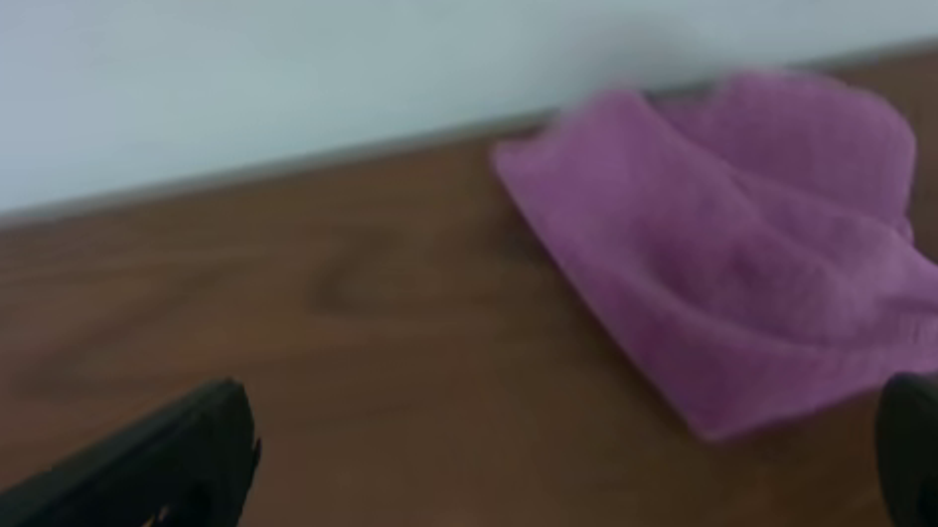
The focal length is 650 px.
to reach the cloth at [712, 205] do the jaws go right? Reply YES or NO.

YES.

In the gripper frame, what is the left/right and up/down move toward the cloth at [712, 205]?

3.0 inches right, then 2.6 inches down.

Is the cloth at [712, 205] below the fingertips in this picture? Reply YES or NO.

NO.

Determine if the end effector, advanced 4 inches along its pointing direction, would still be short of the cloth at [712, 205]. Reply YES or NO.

YES.

